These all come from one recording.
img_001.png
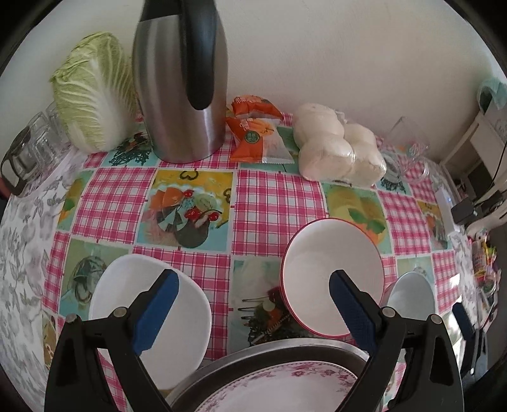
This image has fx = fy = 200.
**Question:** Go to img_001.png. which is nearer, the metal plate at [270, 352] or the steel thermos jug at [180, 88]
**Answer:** The metal plate.

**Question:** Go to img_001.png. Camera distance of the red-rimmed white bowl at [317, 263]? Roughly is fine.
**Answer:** 22 centimetres.

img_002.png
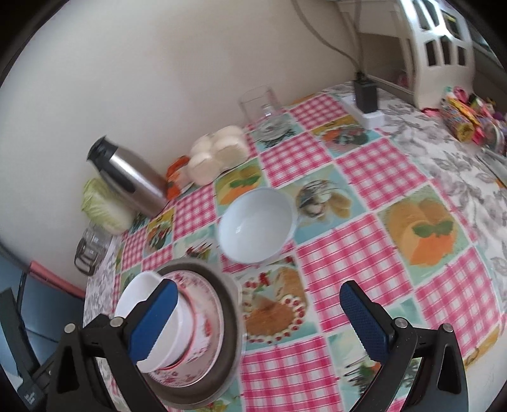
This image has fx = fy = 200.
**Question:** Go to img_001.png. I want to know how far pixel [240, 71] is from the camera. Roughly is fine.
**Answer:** 30 centimetres.

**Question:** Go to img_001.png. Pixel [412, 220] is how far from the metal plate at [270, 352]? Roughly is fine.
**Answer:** 33 centimetres.

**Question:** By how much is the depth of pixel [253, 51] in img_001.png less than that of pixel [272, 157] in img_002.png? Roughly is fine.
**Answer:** 13 centimetres.

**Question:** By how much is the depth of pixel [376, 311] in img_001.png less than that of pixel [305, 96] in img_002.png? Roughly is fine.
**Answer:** 43 centimetres.

